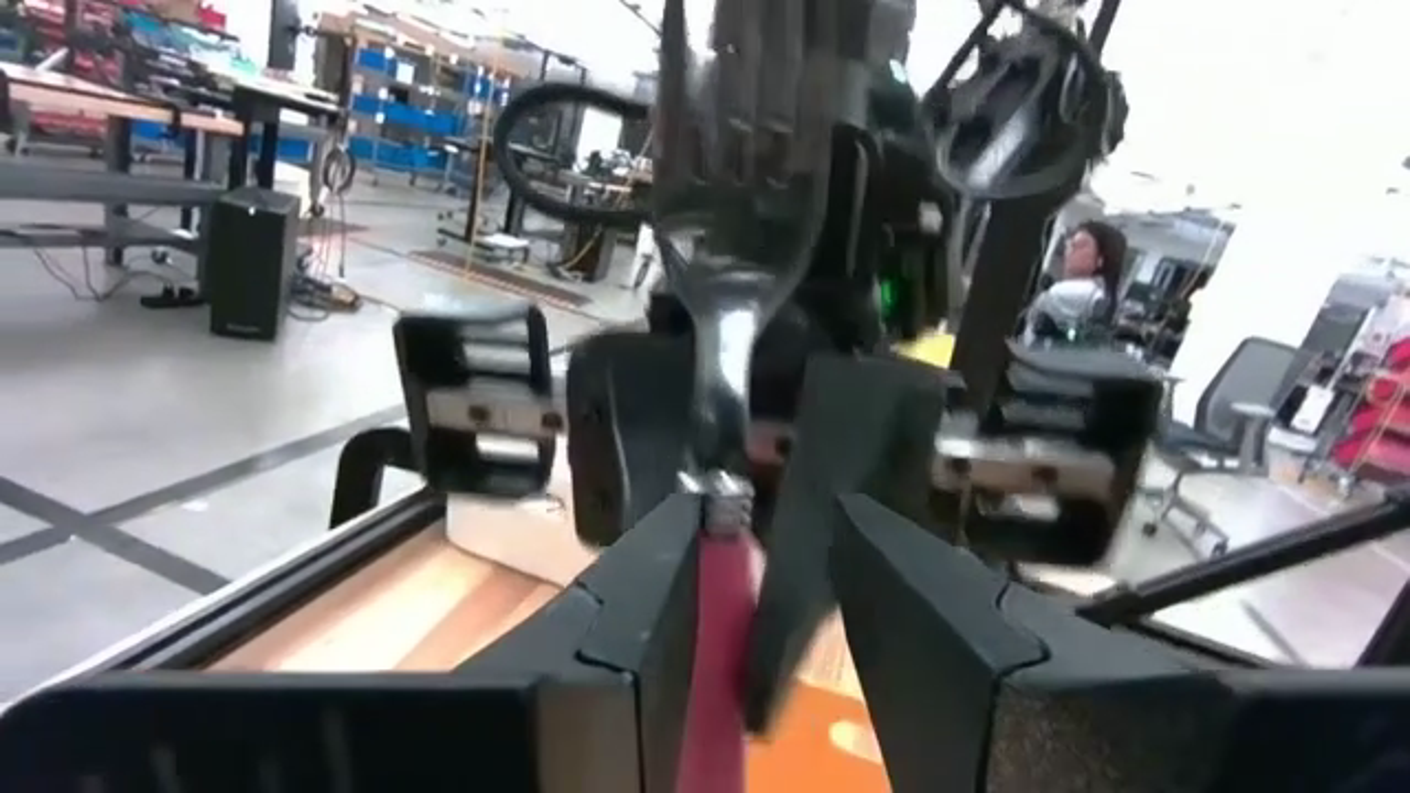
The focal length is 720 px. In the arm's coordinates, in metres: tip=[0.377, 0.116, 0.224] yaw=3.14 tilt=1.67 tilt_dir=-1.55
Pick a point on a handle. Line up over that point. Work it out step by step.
Handle: at (725, 606)
Going straight down, the gripper lands at: (740, 638)
Error right in the image ≈ -0.004 m
Error up in the image ≈ 0.003 m
Image right, in the arm's axes = (cos(yaw), sin(yaw)) = (cos(3.14), sin(3.14)) = (-1.000, 0.002)
Image up, in the arm's axes = (-sin(yaw), cos(yaw)) = (-0.002, -1.000)
Move = error right × image right + error up × image up = -0.004 × (-1.000, 0.002) + 0.003 × (-0.002, -1.000) = (0.004, -0.003) m
New position = tip + move = (0.377, 0.116) + (0.004, -0.003) = (0.381, 0.113) m
Length of the move = √(0.004² + (-0.003)²) = 0.005 m
Already lined up (within 0.02 m)? 0.005 < 0.02, so yes
